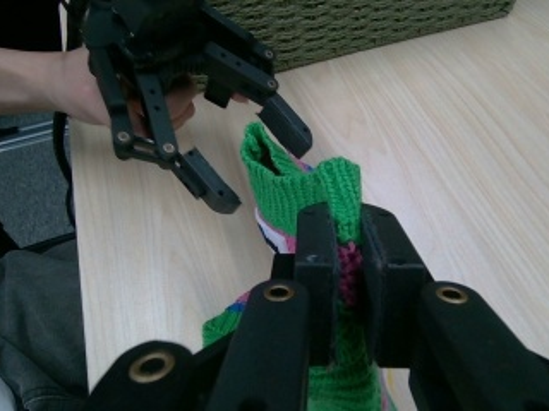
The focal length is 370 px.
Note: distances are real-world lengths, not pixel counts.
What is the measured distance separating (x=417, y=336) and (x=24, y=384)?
378mm

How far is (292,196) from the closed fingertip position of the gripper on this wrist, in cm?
2.4

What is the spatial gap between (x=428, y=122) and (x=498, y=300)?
0.541 feet

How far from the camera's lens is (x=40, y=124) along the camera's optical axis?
3.991 ft

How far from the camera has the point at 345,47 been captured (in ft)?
1.227

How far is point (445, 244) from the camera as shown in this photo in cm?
26.6

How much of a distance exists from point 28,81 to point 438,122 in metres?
0.324

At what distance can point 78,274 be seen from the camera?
405 mm

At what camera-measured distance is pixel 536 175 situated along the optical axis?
11.30 inches

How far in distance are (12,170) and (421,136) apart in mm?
1194

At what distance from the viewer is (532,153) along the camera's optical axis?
11.76 inches

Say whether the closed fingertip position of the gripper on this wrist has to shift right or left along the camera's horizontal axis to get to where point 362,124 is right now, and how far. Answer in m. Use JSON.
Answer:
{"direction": "right", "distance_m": 0.063}

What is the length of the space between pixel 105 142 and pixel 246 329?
33.3cm

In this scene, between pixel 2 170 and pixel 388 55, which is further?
pixel 2 170

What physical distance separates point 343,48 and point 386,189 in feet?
0.550

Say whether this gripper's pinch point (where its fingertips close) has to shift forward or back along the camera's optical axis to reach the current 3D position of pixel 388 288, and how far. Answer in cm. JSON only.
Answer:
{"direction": "back", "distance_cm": 3.7}

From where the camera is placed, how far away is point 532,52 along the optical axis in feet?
1.183

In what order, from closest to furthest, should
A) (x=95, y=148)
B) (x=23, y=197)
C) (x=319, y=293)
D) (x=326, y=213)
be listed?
(x=319, y=293)
(x=326, y=213)
(x=95, y=148)
(x=23, y=197)

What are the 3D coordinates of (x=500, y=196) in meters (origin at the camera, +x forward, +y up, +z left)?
(0.282, 0.008, -0.180)

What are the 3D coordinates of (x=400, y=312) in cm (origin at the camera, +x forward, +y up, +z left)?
(7.5, -2.2, -2.6)

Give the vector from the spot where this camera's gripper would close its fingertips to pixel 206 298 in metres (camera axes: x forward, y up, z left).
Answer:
(0.154, -0.057, 0.065)

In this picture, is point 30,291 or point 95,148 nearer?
point 95,148

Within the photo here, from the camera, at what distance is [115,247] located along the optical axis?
0.294 metres

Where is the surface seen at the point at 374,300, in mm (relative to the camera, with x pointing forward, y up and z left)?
(79, -21, -22)

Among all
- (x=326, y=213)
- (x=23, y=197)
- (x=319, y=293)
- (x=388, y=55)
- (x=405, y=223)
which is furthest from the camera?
(x=23, y=197)

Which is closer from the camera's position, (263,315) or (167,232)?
(263,315)

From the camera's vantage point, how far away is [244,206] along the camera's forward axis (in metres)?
0.301
